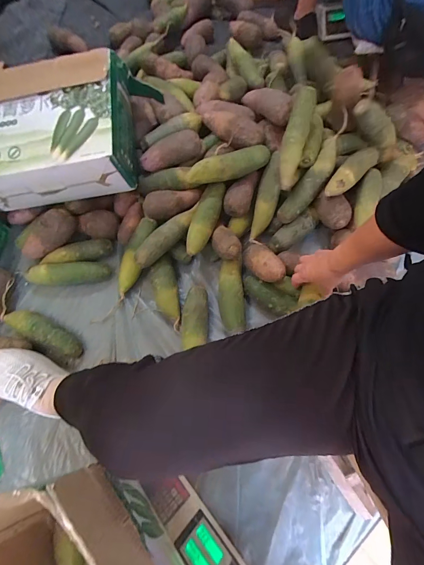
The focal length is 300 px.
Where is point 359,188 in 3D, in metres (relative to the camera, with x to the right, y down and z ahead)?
(0.371, -0.236, 0.755)

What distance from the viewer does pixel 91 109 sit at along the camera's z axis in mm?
627

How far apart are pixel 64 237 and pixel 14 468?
49.9 cm

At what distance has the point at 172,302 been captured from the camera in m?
0.724

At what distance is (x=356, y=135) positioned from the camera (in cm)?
80.2

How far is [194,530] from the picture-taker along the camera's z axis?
20.47 inches

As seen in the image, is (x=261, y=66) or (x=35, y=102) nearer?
(x=35, y=102)

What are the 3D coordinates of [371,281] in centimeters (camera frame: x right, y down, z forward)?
(21.7, -0.1, 40.9)

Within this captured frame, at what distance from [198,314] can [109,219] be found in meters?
0.343

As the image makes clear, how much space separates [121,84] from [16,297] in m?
0.579

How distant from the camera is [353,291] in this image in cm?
41.4

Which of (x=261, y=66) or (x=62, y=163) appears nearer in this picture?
(x=62, y=163)

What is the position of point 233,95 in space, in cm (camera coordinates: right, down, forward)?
(5.7, -50.1, 80.8)

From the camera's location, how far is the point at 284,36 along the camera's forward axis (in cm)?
119.8

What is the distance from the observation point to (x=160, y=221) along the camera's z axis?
2.501 feet

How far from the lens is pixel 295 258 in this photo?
718mm

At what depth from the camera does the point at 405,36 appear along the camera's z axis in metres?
0.760

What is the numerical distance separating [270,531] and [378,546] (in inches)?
7.25

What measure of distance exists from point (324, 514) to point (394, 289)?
1.505 feet

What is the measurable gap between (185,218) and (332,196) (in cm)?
35.3

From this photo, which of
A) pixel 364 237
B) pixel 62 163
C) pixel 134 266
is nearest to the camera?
pixel 364 237

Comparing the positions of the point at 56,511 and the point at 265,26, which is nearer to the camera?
the point at 56,511

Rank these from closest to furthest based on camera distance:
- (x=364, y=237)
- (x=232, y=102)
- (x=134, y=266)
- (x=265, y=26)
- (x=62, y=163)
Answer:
(x=364, y=237) < (x=62, y=163) < (x=134, y=266) < (x=232, y=102) < (x=265, y=26)
